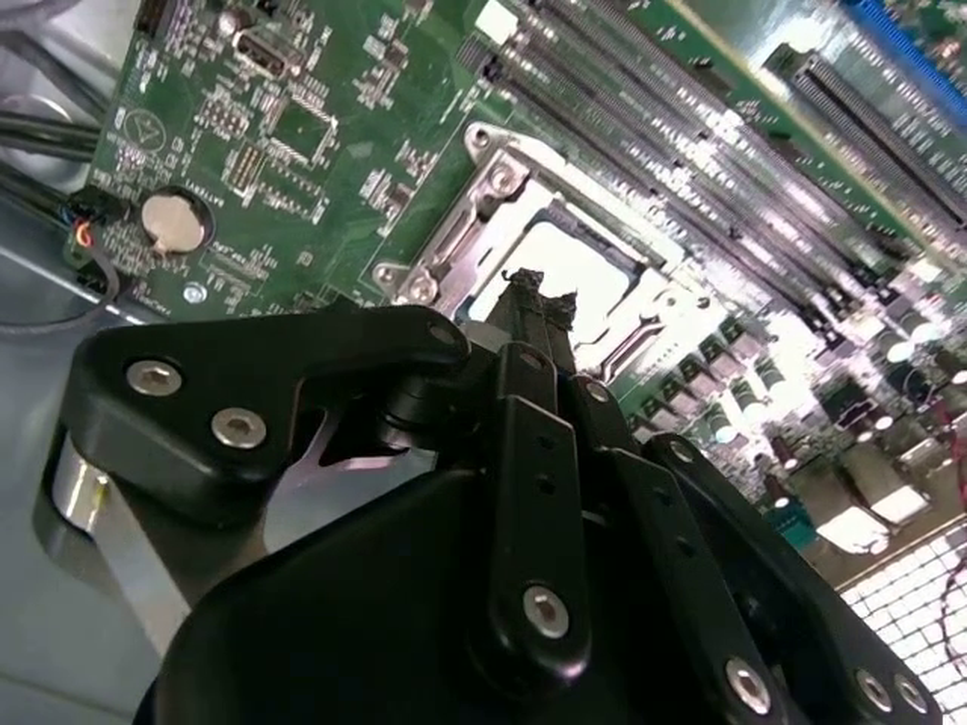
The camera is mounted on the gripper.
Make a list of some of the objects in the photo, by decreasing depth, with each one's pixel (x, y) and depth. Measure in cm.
- red wire: [958, 452], 21.6 cm
- black cable: [26, 144], 19.3 cm
- black cable: [20, 123], 19.0 cm
- black cable: [52, 67], 18.7 cm
- black cable: [98, 256], 18.6 cm
- green computer motherboard: [745, 200], 18.5 cm
- red wire: [83, 237], 18.1 cm
- black RAM slot: [815, 79], 15.8 cm
- blue expansion slot: [892, 35], 15.3 cm

